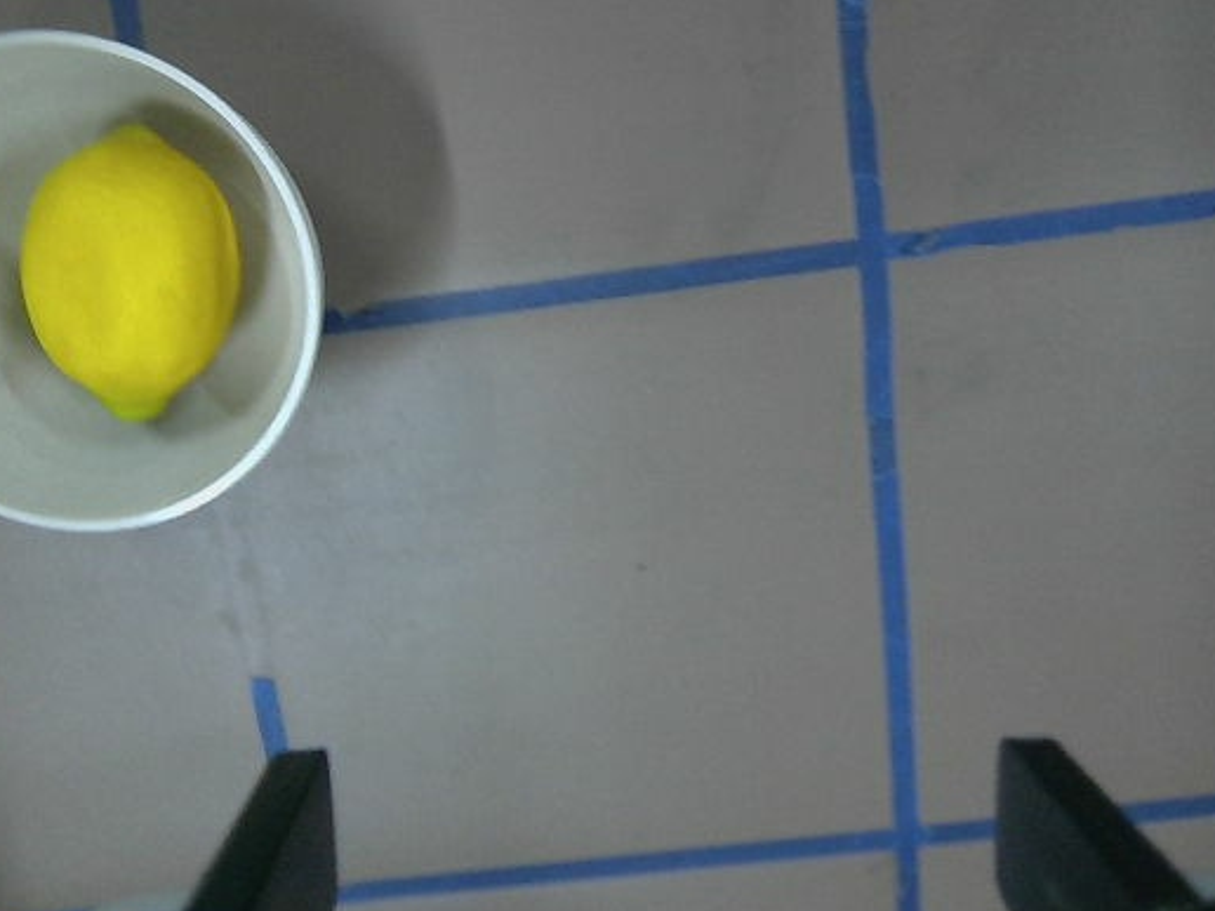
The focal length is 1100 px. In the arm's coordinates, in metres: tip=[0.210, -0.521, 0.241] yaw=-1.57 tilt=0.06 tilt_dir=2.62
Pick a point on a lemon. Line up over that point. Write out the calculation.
Lemon: at (130, 269)
Where the gripper would land: (632, 421)
Gap right in the image ≈ -0.153 m
Gap up in the image ≈ 0.063 m
Image right, in the arm's axes = (cos(yaw), sin(yaw)) = (cos(-1.57), sin(-1.57)) = (0.001, -1.000)
Image up, in the arm's axes = (-sin(yaw), cos(yaw)) = (1.000, 0.001)
Move = gap right × image right + gap up × image up = -0.153 × (0.001, -1.000) + 0.063 × (1.000, 0.001) = (0.063, 0.153) m
Target = tip + move = (0.210, -0.521) + (0.063, 0.153) = (0.273, -0.368) m
Distance to move = √(0.063² + 0.153²) = 0.165 m
Lined up already (within 0.02 m)? 0.165 ≥ 0.02, so no
